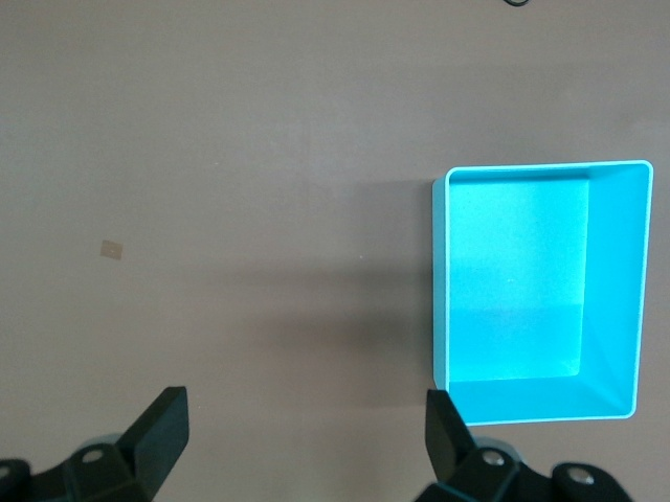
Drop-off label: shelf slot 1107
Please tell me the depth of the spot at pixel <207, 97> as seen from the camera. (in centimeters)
54.1
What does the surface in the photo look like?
It is a plain, smooth, greyish-beige surface with some soft shadows on it.
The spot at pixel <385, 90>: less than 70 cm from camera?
Yes
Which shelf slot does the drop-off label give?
The label gives shelf slot 1107.
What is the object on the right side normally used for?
Holding or storing things
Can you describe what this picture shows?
A bright blue rectangular bin with nothing in it sits on a plain surface, with two black gripper fingers at the bottom edge of the view.
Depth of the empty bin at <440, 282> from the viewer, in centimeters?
53.0
